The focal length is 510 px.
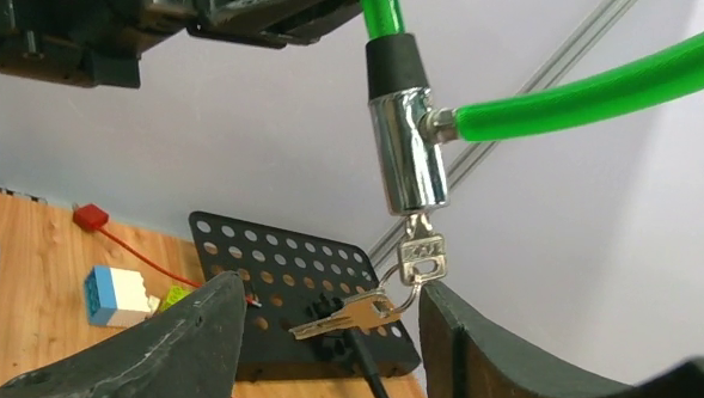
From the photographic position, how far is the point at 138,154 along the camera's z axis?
2.451ft

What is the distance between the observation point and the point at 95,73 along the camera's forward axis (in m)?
0.291

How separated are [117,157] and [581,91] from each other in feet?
2.384

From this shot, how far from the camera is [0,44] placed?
0.264 metres

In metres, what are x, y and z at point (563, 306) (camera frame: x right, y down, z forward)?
(0.336, 0.171, 0.806)

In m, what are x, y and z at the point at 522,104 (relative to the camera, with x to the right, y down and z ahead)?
(0.046, -0.025, 0.138)

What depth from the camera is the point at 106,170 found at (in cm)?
74.3

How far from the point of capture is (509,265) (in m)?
0.893

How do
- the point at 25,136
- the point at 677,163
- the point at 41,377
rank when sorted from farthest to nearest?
the point at 677,163, the point at 25,136, the point at 41,377

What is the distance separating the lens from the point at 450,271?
3.197 feet

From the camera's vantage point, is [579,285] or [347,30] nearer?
[347,30]

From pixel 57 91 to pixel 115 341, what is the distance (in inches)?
26.34

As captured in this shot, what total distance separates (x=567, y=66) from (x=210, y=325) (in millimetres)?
952

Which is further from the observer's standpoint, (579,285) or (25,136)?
(579,285)

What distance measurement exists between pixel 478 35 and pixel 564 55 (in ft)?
0.619

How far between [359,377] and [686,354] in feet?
1.516

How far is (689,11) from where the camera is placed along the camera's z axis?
2.662ft

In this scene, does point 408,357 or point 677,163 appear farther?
point 408,357

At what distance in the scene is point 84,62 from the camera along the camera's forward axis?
291mm

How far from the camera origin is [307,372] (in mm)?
723

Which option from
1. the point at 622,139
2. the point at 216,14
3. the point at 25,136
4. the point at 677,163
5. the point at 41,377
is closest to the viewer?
the point at 41,377

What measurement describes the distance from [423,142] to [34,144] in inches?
26.99

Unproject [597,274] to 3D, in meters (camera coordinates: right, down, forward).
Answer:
(0.379, 0.117, 0.786)
